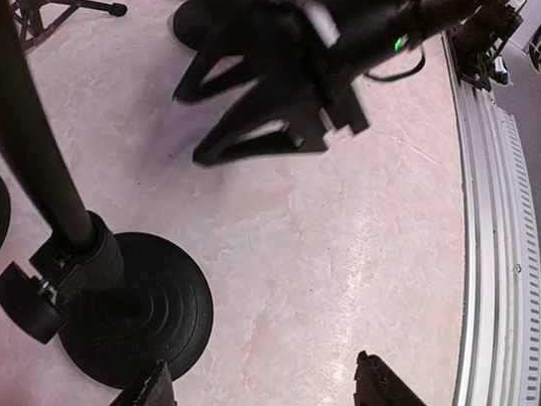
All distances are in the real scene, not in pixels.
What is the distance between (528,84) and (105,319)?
78.5cm

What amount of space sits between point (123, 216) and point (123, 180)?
33mm

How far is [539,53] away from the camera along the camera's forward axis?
607 mm

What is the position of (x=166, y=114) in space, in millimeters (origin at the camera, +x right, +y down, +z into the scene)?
(-96, -82, 308)

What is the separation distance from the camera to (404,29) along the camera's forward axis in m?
0.162

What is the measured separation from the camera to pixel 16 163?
5.3 cm

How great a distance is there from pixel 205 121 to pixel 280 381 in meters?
0.230

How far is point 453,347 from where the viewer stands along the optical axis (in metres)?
0.269

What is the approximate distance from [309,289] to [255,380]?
0.081m

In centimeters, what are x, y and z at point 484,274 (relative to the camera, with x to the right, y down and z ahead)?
(22.2, 7.4, 31.1)

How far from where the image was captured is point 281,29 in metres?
0.150

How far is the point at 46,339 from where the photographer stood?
0.089 metres

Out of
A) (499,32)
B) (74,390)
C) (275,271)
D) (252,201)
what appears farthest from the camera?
(499,32)

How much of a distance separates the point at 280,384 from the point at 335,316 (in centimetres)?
6.8

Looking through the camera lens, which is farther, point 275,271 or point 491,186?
point 491,186

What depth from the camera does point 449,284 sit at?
0.297 m

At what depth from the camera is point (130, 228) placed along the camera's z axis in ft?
0.829

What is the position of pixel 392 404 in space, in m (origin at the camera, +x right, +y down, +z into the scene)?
(0.028, 0.045, 0.067)

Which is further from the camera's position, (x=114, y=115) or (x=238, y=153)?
(x=114, y=115)

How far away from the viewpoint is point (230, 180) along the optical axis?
293 millimetres

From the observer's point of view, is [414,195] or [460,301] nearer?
[460,301]

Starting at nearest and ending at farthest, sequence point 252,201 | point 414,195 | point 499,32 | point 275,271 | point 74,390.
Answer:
1. point 74,390
2. point 275,271
3. point 252,201
4. point 414,195
5. point 499,32

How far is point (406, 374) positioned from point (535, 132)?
0.476 m
